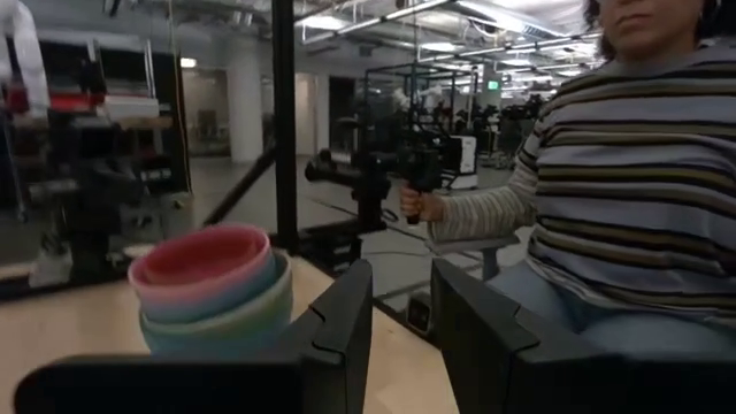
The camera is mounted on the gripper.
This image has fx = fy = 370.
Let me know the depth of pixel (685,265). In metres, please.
About 0.565 m from the camera.
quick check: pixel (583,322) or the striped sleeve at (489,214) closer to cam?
Pretty sure it's pixel (583,322).
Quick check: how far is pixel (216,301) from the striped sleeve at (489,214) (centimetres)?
They're about 61.5 cm apart.
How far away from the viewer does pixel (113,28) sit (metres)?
I'd estimate 4.188 m.
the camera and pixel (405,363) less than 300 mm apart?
No.
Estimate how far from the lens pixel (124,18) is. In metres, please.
Estimated at 4.246 m.
